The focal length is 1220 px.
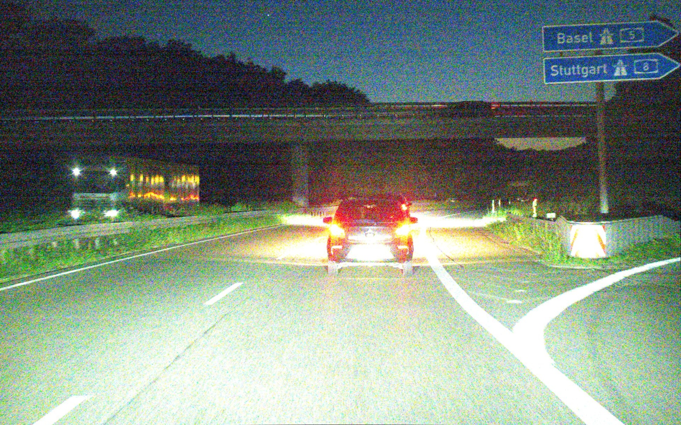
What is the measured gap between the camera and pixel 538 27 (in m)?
33.6

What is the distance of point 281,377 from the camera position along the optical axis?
10026 mm

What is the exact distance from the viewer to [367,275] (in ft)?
74.2

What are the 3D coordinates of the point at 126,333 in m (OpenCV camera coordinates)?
(-2.28, 1.33, 13.03)

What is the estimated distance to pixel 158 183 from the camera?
68976mm

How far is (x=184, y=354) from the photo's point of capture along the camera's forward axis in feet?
37.3

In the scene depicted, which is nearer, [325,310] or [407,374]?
[407,374]

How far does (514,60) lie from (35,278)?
1708 centimetres

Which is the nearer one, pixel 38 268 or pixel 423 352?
pixel 423 352

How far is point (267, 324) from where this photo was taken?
560 inches

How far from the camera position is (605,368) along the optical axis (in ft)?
35.4

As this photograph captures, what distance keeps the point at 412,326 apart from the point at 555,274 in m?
10.0

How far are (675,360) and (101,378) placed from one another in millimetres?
5281

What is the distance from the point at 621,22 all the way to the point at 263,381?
2585 cm

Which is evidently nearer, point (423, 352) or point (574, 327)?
point (423, 352)

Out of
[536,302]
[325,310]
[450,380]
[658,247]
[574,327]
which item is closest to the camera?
[450,380]

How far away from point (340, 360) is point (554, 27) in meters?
24.1

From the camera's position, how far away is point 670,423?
8.18 metres

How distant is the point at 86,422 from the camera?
7987 millimetres

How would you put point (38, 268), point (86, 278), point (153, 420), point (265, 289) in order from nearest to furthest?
point (153, 420) → point (265, 289) → point (86, 278) → point (38, 268)

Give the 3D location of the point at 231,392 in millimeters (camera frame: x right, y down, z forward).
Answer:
(-818, 1407, 9337)

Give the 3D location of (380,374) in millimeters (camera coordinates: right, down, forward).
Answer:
(354, 1392, 10232)

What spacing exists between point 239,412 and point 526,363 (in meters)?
3.61
